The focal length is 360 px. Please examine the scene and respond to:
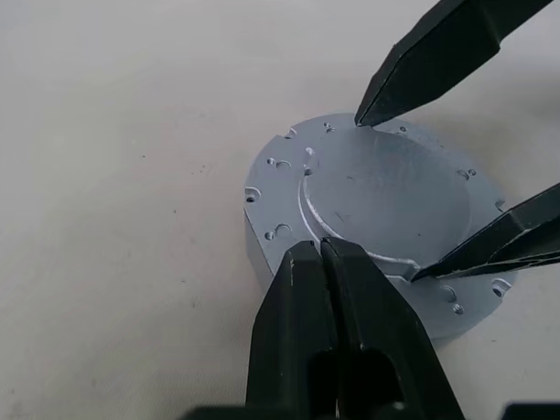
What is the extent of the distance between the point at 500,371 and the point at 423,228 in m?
0.055

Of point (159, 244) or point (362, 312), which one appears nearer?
point (362, 312)

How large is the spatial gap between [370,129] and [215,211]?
7.1 centimetres

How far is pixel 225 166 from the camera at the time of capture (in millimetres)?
165

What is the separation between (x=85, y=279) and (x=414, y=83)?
13.7 centimetres

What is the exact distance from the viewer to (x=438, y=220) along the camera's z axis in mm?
117

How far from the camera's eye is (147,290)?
0.126 metres

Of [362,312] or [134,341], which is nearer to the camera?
[362,312]

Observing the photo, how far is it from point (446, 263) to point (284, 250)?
0.156 ft

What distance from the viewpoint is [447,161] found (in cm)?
13.6

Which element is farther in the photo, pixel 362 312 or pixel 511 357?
pixel 511 357

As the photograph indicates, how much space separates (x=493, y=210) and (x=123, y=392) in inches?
5.27

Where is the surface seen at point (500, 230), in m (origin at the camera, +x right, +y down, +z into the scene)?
(0.057, 0.005, 0.092)

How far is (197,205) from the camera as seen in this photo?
0.492 ft

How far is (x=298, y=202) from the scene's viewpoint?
124mm

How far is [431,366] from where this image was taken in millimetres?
59

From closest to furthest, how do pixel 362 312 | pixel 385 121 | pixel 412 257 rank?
pixel 362 312, pixel 412 257, pixel 385 121

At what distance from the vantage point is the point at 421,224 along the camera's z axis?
116mm

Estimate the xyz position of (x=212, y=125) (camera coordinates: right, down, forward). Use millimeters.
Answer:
(-33, -42, 180)

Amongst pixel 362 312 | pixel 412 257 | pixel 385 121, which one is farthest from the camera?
pixel 385 121

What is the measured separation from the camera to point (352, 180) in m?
0.126

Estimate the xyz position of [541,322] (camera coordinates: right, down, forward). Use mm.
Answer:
(95, 41, 129)
